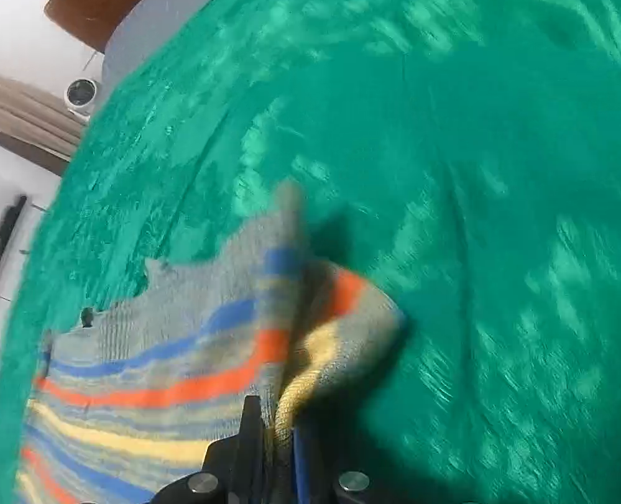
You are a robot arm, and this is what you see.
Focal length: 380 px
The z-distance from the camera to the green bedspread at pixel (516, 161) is 4.6 inches.
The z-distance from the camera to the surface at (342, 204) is 6.3 inches.
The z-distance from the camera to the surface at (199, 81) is 15.2 inches.
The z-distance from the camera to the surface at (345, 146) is 6.9 inches.
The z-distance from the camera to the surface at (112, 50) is 52.7 inches.
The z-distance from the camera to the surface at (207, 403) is 5.7 inches.
